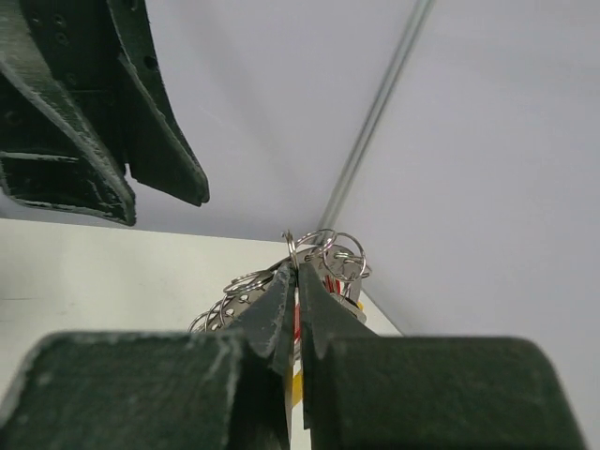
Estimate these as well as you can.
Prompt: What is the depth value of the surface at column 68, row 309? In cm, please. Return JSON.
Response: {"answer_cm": 49.1}

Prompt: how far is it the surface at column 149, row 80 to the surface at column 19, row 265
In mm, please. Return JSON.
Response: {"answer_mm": 499}

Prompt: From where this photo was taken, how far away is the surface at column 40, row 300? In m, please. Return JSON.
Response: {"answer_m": 0.487}

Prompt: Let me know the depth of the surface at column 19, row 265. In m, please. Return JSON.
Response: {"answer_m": 0.527}

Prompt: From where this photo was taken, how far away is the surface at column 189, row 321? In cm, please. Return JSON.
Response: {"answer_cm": 55.8}

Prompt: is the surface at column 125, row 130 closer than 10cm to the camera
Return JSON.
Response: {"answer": false}

